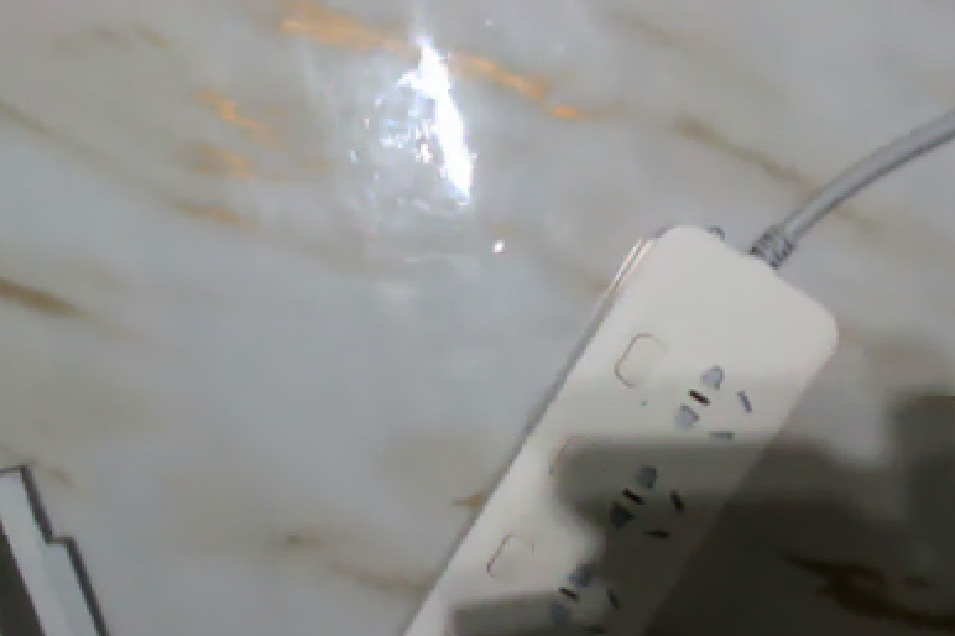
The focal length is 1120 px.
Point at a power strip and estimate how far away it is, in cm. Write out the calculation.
Location: (708, 347)
Edges: (520, 452), (684, 562)
Size in pixels = √((684 - 520)² + (562 - 452)²) = 197 px
Physical size ≈ 7.2 cm
Distance from the camera = focal length · physical size / size in pixels = 1120 · 7.2 / 197 = 40.9 cm
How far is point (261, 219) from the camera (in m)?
0.414
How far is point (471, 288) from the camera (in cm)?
41.8
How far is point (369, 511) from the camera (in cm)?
43.1
